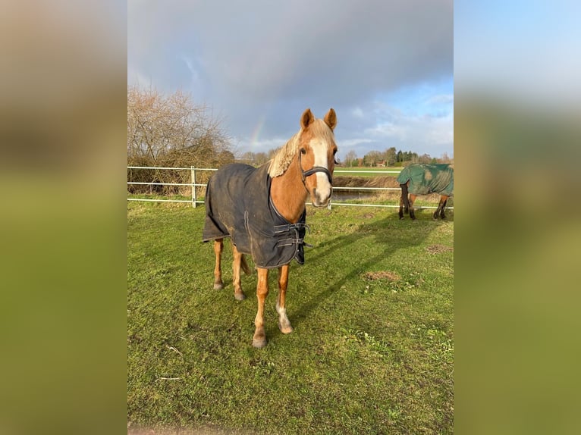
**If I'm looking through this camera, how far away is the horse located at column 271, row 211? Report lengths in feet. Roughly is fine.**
8 ft

